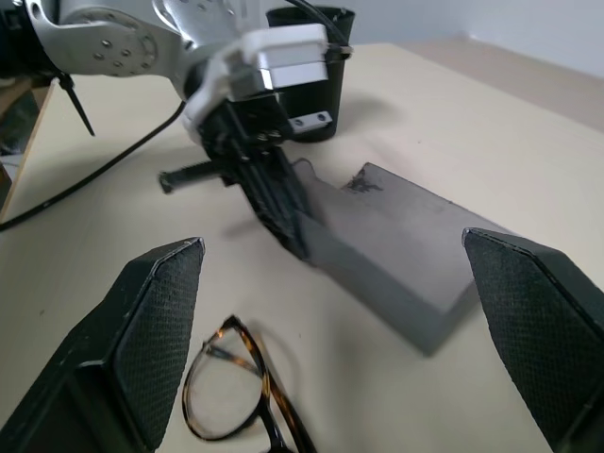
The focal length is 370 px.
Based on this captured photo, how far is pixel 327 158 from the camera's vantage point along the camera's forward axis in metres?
0.351

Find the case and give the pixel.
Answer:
[396,245]

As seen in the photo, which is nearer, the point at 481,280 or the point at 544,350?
the point at 544,350

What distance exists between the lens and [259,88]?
0.186 meters

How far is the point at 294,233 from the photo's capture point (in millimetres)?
223

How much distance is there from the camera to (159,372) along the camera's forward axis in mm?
70

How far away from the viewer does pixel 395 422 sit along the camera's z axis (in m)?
0.163

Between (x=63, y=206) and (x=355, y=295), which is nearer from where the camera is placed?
(x=355, y=295)

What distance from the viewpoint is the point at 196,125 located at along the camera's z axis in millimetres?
231

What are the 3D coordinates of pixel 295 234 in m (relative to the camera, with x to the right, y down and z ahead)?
(-0.001, 0.005, 0.223)

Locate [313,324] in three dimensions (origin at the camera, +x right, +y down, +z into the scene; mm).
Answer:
(9, 55, 206)

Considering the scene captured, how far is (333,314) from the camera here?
210mm

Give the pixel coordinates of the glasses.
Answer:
(241,387)

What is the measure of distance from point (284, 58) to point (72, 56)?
0.150 m

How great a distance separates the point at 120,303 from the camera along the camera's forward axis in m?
0.064

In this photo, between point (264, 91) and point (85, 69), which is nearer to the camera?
point (264, 91)

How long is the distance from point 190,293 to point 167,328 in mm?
15

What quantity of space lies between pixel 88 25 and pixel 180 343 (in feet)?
0.739

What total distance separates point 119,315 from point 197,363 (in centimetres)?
14.1
